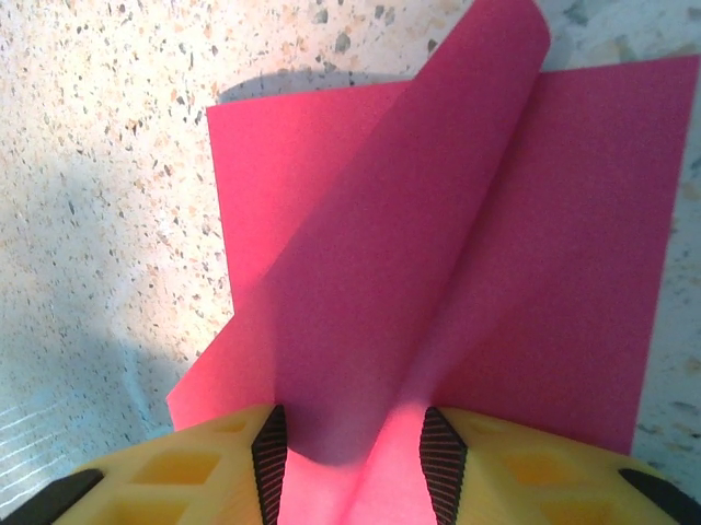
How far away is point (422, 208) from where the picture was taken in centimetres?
7.6

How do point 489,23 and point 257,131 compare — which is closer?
point 489,23

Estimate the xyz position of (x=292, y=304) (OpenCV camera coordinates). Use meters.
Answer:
(-0.013, 0.008, 0.096)

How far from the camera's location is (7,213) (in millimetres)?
213

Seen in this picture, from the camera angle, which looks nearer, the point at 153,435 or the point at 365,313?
the point at 365,313

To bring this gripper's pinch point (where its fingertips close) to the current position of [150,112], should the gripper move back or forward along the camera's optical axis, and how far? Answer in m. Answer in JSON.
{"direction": "forward", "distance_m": 0.029}

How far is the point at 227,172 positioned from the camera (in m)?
0.108

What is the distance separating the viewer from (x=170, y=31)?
109 mm

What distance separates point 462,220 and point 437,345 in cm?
2.5

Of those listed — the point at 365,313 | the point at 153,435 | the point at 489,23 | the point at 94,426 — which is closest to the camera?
the point at 489,23

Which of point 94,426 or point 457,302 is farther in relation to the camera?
point 94,426

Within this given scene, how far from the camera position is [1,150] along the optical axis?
0.196 metres

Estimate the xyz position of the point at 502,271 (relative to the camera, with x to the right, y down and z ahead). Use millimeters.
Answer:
(26, 1, 73)

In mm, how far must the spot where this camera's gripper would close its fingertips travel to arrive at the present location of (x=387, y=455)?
12

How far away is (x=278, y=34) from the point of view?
9.0 centimetres

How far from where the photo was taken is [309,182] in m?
0.092

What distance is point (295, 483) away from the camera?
112 mm

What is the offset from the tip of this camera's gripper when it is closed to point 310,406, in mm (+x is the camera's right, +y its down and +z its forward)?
(-11, -3, 5)

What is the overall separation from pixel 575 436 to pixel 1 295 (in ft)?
1.005

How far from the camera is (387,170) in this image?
0.257 ft

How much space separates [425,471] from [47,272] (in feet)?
0.648

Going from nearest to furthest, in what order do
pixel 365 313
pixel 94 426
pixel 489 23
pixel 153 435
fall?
1. pixel 489 23
2. pixel 365 313
3. pixel 153 435
4. pixel 94 426

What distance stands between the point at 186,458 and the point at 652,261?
0.258 ft

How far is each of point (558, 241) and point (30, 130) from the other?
0.201 metres

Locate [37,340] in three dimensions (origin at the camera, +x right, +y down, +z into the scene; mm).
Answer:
(-174, 41, 235)

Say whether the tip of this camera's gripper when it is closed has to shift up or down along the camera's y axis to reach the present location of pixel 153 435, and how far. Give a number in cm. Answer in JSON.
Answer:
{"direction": "down", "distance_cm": 3.6}

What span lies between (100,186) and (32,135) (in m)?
0.053
